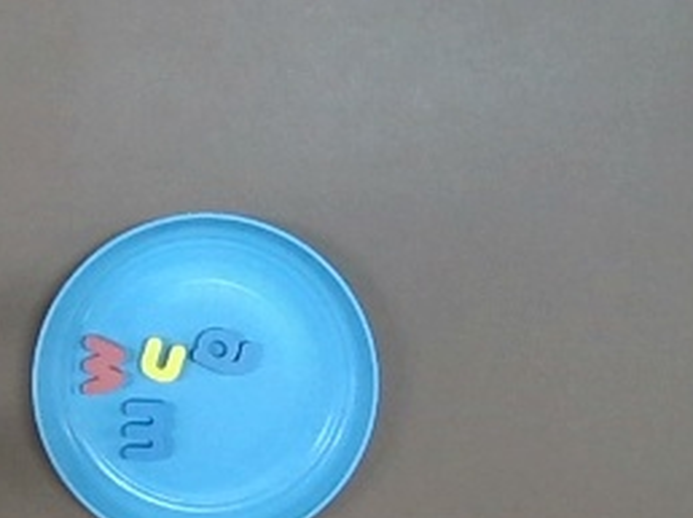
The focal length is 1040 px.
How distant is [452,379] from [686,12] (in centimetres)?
25.1

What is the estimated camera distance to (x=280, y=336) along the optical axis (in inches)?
24.12

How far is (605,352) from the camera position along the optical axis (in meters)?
0.650

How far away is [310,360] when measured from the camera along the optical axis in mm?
616

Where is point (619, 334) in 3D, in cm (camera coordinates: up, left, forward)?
(-4.4, -15.7, 65.0)

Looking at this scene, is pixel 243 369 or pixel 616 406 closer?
pixel 243 369

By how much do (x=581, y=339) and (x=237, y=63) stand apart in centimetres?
26.0

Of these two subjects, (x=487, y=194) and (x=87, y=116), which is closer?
(x=87, y=116)

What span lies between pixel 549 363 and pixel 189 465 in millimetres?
222

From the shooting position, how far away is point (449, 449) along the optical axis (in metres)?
0.641

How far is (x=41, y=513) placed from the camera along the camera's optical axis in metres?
0.605

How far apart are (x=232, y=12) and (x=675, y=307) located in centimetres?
31.3

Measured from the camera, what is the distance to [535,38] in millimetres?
627

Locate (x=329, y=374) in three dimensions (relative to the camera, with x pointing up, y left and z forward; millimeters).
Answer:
(-67, 12, 616)

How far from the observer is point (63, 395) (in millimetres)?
588

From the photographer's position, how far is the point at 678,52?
0.640m

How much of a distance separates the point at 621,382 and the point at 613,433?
0.031 m

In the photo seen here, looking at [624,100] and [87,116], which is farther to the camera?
[624,100]

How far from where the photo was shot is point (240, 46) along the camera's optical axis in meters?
0.600

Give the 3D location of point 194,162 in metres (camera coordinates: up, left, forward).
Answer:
(0.056, 0.089, 0.601)

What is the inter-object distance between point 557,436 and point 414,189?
17.1 cm
